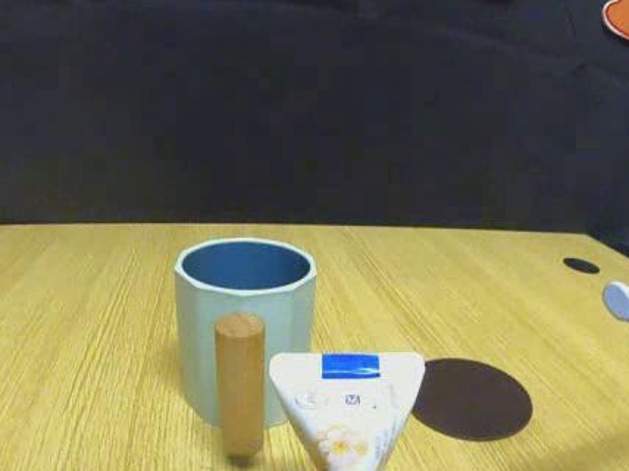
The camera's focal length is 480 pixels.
**Is distance camera to the surface at (x=281, y=332) smaller than 100 millimetres?**
nope

**Tell me the distance from the viewpoint to the white flat-ended toothpaste tube near (x=349, y=421). Roughly is fine. Write numbers in words.**
one hundred twenty-nine millimetres

**Quick one: depth of the pale blue ceramic cup near (x=244, y=325)? Roughly is fine. Write numbers in words.**
two hundred twenty-six millimetres

